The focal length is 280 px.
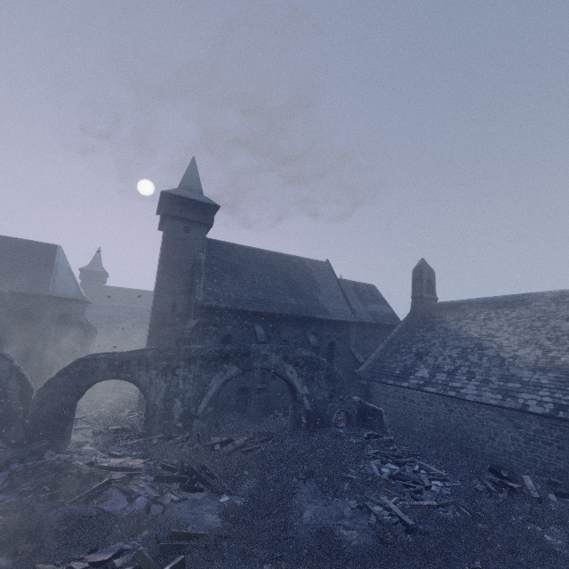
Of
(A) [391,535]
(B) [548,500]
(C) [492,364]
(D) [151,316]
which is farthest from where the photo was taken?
(D) [151,316]

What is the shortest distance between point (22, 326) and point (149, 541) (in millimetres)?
21891

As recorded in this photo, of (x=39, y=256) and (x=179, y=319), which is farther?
(x=39, y=256)

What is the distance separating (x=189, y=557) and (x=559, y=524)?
430 inches

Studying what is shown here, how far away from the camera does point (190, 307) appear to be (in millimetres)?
20234

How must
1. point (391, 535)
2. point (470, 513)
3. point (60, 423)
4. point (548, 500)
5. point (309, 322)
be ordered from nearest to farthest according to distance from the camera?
point (391, 535) < point (470, 513) < point (548, 500) < point (60, 423) < point (309, 322)

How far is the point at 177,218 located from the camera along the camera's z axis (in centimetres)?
2153

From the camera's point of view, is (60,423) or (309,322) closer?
(60,423)

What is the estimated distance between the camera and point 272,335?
2077 centimetres

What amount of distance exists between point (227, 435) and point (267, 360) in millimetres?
4134

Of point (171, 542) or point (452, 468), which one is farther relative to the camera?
point (452, 468)

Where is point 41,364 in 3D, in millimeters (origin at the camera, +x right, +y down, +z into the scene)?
(-17347, 5677, 20297)

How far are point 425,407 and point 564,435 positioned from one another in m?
6.21

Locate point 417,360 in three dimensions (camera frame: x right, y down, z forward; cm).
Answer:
(898, 514, 1922)

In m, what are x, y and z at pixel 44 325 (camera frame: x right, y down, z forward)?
(-17.38, 3.00, 20.64)

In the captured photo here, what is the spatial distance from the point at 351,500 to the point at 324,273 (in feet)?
65.3

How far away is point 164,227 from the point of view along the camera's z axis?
22.3 metres

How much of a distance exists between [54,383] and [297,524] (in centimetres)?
1126

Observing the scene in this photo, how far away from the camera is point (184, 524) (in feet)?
25.7

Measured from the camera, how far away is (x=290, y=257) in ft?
88.9

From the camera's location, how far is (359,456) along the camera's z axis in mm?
12867

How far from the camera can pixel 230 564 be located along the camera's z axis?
20.2ft

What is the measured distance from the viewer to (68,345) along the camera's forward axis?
2306 centimetres
